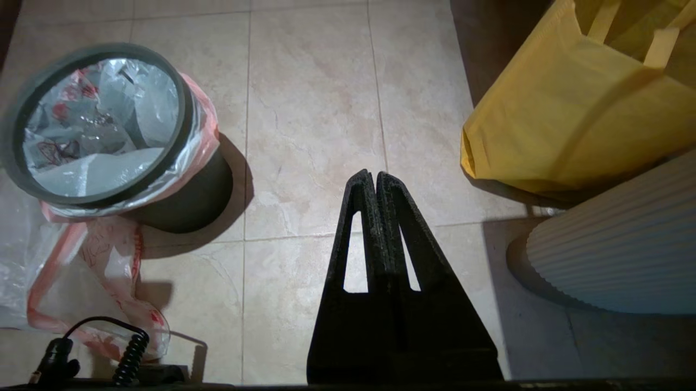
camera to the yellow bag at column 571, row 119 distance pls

485 millimetres

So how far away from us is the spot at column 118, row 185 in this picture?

468 millimetres

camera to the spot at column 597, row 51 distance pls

403 millimetres

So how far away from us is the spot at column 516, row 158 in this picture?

597 millimetres

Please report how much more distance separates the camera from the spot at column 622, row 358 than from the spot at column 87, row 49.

106 millimetres

